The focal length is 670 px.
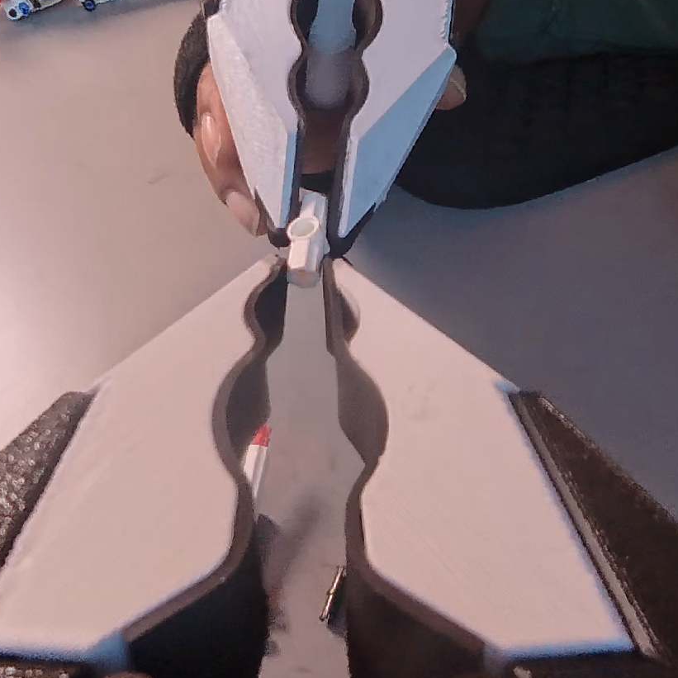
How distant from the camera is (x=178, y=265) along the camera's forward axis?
283mm

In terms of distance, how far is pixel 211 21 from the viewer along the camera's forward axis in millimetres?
170

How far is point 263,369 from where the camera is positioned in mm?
107

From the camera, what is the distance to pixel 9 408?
9.40 inches

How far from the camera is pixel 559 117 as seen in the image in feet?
1.015

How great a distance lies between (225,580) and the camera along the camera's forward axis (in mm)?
70

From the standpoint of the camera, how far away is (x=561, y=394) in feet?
0.788

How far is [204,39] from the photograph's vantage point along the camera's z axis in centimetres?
20.7

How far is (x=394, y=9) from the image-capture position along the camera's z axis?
175 millimetres
